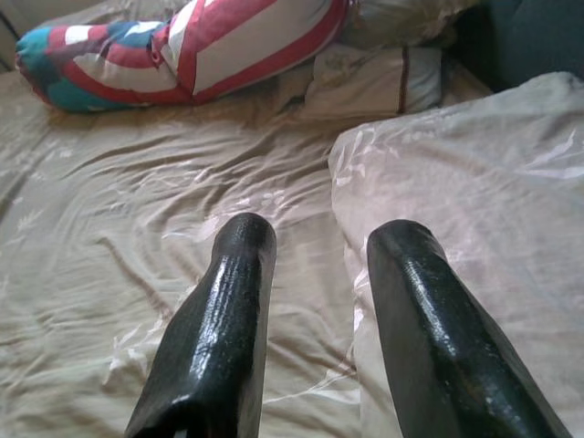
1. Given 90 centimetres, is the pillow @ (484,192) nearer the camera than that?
Yes
